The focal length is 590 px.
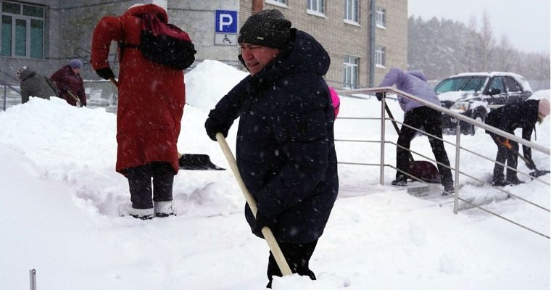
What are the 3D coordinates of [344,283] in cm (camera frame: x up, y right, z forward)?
(-58, 29, 247)

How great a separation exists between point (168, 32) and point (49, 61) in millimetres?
15168

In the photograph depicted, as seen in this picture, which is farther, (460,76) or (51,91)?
(460,76)

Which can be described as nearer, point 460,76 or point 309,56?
point 309,56

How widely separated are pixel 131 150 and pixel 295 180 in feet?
6.76

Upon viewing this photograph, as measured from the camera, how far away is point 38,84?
10.4 meters

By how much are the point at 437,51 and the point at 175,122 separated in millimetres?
78532

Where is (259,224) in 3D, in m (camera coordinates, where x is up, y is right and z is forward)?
(-0.34, -0.07, 2.54)

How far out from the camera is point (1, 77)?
16.4m

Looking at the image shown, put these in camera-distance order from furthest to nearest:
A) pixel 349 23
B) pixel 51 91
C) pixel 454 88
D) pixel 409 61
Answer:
1. pixel 409 61
2. pixel 349 23
3. pixel 454 88
4. pixel 51 91

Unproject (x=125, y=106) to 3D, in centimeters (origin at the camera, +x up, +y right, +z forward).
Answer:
(28, -108, 421)

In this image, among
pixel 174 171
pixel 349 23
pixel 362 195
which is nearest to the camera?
pixel 174 171

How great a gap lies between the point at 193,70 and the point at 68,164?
940 cm

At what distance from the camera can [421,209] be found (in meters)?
5.80

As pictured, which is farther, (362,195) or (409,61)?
(409,61)

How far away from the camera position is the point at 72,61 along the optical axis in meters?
11.3

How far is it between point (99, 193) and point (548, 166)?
758 centimetres

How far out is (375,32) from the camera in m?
26.6

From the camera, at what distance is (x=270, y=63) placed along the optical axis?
8.38 ft

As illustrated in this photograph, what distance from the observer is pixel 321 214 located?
103 inches

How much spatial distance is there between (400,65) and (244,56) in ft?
90.2

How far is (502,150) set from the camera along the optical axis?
8.07 meters

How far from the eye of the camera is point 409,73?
711cm
